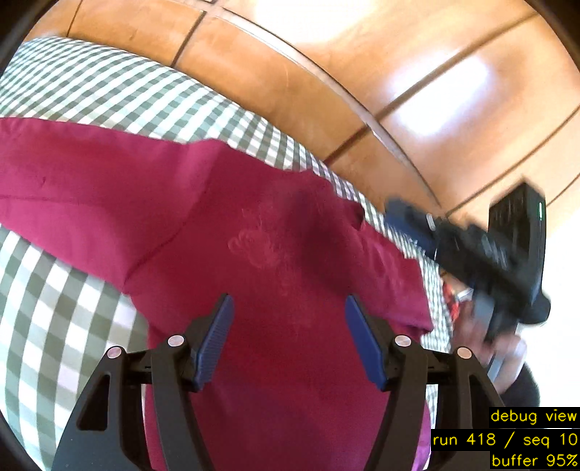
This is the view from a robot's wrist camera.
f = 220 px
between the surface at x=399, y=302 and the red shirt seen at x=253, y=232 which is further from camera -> The surface at x=399, y=302.
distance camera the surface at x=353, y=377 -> About 183 millimeters.
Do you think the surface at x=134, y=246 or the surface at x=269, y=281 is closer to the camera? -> The surface at x=134, y=246.
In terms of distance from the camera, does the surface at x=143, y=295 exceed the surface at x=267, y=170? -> No.
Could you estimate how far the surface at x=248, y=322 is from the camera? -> About 152 millimeters.
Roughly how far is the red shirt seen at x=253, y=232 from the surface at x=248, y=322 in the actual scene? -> About 78 millimeters.
